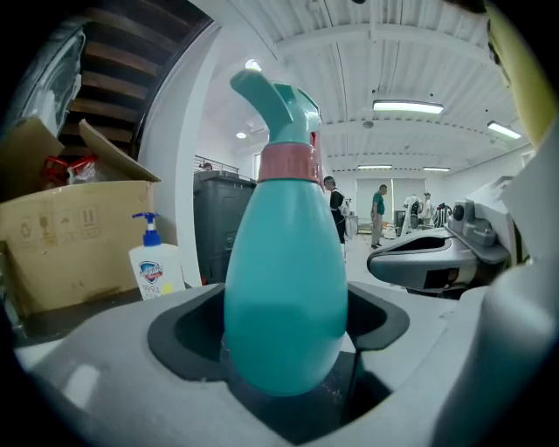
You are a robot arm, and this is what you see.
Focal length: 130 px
Weighing the spot at (x=165, y=221) against the bottle at (x=284, y=288) for camera distance, the nearer is the bottle at (x=284, y=288).
The camera sees the spot at (x=344, y=148) at a depth of 134.2 in.
Seen from the camera, the spot at (x=317, y=299) lies at a depth of 2.5 in.
Relative to the camera, the spot at (x=394, y=172) sits at a depth of 167.8 in.
